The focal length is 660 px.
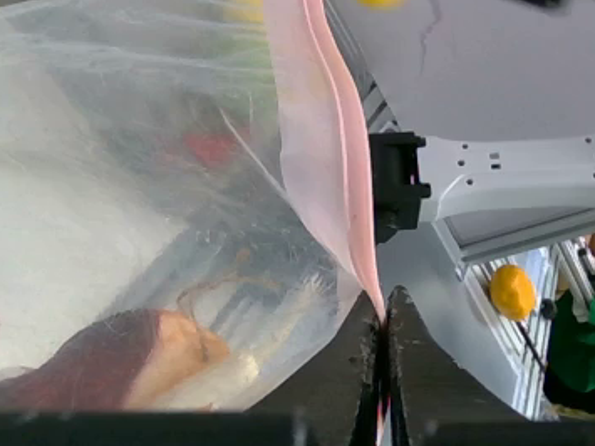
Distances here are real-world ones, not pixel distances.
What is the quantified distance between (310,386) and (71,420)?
5.7 centimetres

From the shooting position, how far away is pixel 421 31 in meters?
0.81

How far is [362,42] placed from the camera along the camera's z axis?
0.84 metres

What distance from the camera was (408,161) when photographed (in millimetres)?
548

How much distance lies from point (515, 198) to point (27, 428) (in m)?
0.54

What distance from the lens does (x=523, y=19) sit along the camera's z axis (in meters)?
0.75

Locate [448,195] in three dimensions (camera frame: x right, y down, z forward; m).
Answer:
(0.125, -0.023, 0.533)

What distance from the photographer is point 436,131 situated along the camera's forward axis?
87.6 cm

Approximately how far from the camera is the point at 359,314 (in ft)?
0.41

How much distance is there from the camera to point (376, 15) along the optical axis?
814 mm

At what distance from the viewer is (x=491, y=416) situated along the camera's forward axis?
0.07m

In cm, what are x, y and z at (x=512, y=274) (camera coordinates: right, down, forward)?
(32.6, 7.8, 96.3)

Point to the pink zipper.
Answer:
(325, 131)

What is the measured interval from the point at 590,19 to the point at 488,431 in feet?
2.63
